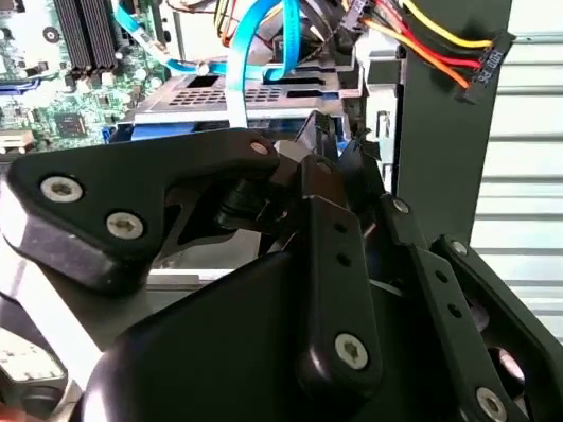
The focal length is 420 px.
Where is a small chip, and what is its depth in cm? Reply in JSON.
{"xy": [69, 123], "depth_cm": 34.6}
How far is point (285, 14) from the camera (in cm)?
20.9
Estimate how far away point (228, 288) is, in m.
0.075
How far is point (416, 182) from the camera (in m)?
0.182
